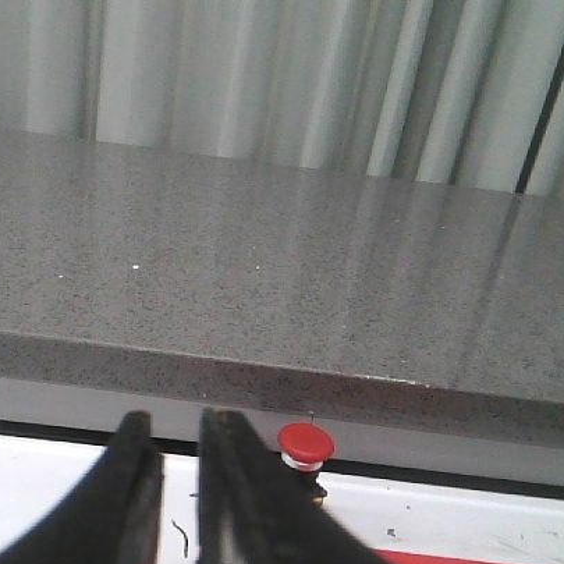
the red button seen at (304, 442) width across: 3.6cm.
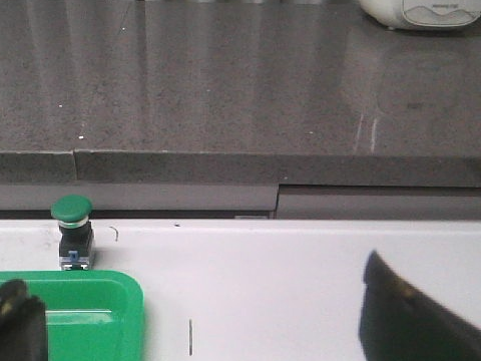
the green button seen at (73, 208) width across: 3.7cm.
